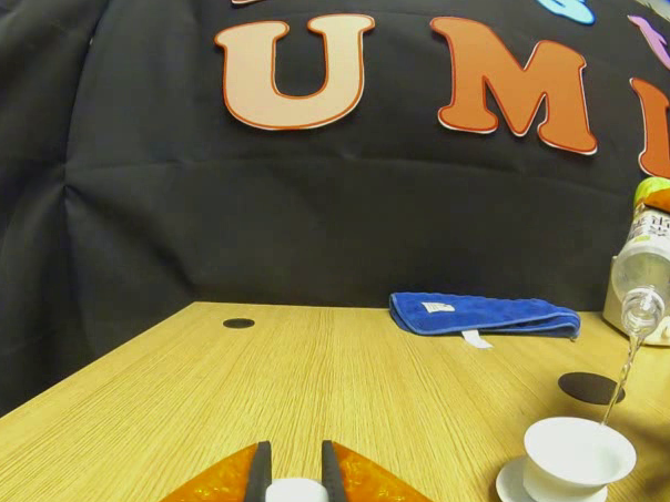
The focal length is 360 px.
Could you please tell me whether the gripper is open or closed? The gripper looks open, with a gap between its two fingers.
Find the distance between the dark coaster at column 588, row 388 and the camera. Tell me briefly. The camera is 33.4 centimeters from the dark coaster at column 588, row 388.
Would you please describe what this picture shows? Clear liquid is being poured from a bottle into a small white cup on a wood-grain table, with a folded blue cloth further back and colourful letters on a black backdrop, seen from above an orange and black gripper.
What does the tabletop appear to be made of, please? Light wood or wood-effect laminate
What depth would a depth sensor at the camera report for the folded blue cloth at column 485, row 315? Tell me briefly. The folded blue cloth at column 485, row 315 sits about 59.2 centimeters away.
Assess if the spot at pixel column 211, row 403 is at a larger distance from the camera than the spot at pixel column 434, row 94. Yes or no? no
